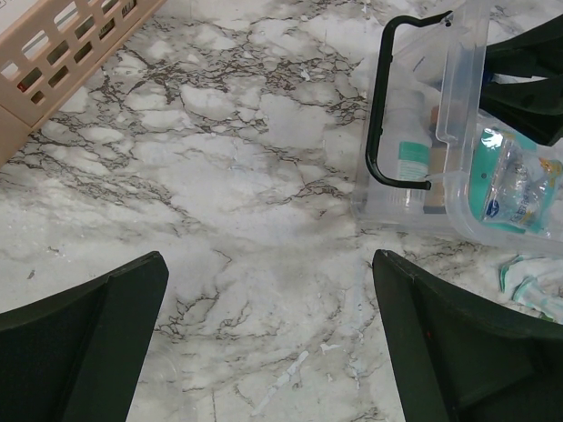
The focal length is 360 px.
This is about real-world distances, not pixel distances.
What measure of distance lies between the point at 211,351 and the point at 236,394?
0.04 m

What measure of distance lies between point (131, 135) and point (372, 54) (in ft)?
0.69

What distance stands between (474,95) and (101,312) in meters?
0.20

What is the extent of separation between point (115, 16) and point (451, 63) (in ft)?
0.65

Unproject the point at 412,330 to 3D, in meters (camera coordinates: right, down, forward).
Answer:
(0.039, 0.036, 0.105)

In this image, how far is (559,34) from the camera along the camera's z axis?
0.19m

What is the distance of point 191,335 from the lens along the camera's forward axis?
0.26 m

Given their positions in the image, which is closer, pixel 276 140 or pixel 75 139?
pixel 75 139

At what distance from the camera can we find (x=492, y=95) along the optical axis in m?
0.23

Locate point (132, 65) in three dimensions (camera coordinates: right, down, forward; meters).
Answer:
(-0.103, -0.100, 0.247)

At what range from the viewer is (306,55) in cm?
29.0

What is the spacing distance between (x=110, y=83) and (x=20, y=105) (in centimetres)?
6.2

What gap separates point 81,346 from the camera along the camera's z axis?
87mm

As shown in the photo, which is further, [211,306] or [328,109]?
[328,109]

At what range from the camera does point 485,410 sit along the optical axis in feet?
0.23

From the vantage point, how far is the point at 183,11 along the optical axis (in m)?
0.26

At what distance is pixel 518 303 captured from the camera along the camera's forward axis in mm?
363

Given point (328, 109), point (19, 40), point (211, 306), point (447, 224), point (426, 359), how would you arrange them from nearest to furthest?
point (426, 359) → point (19, 40) → point (447, 224) → point (211, 306) → point (328, 109)

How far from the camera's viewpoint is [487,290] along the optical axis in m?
0.35

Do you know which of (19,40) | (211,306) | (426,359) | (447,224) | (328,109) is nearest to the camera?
(426,359)

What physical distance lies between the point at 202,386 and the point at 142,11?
0.870ft

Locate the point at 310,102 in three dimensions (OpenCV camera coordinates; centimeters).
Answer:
(2.4, -8.8, 29.0)
